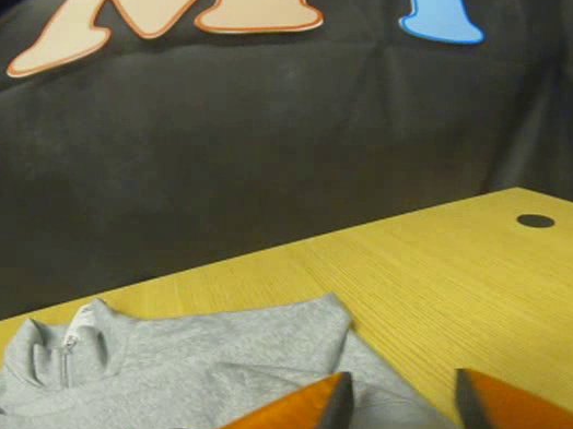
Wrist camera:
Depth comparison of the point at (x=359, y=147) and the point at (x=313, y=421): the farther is the point at (x=359, y=147).
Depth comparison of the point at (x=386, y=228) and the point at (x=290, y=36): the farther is the point at (x=386, y=228).
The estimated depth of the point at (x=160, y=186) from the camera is 420 millimetres.
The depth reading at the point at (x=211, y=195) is 438 millimetres.
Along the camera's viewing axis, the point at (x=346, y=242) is 449 millimetres out.
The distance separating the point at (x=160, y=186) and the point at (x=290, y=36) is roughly 262 millimetres.
